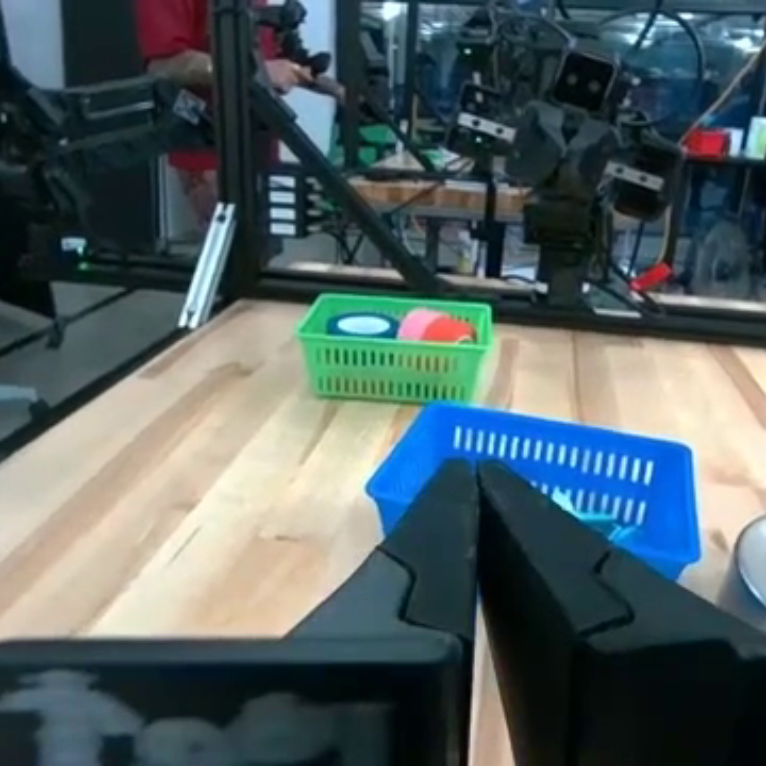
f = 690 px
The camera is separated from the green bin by 54.4 cm.
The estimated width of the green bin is 14.8 cm.
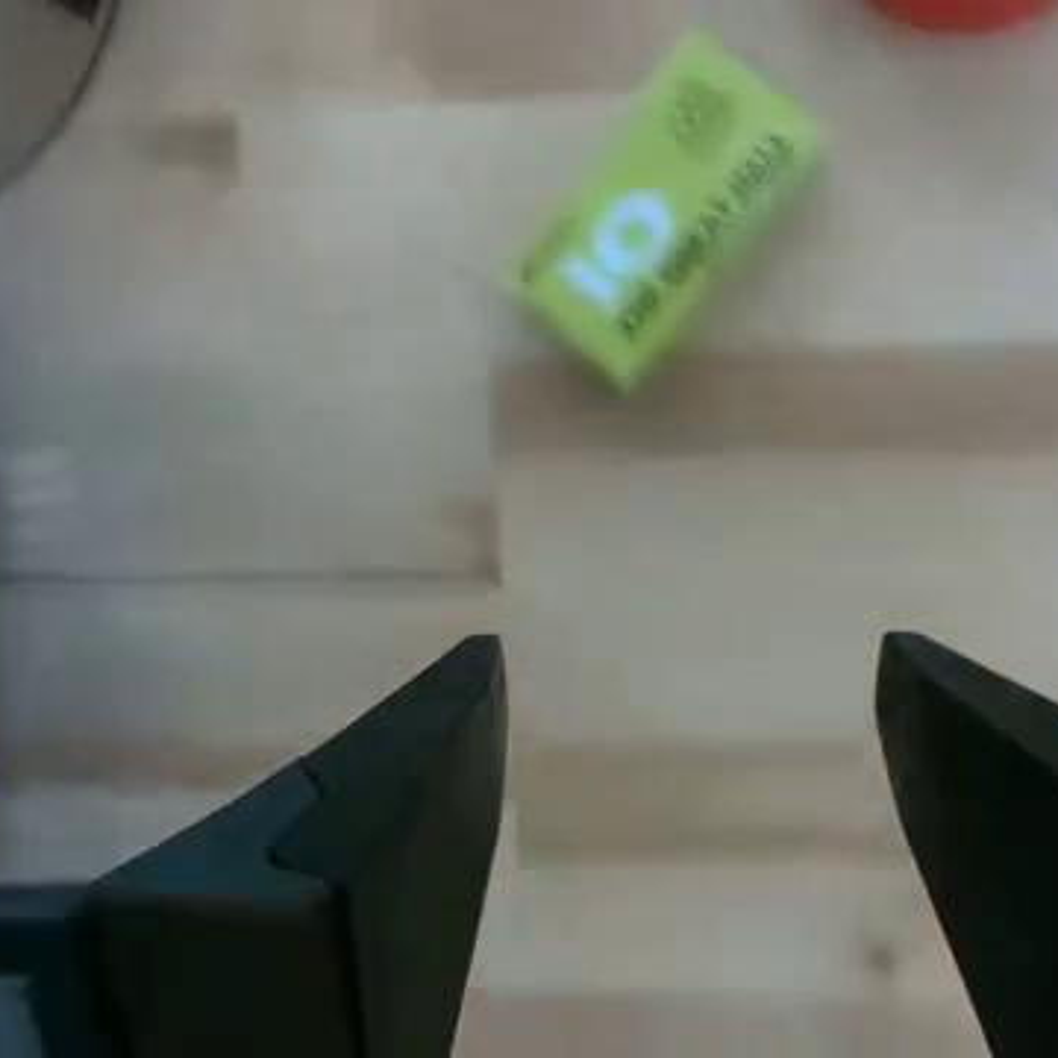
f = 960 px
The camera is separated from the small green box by 16.0 cm.
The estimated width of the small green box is 2.8 cm.
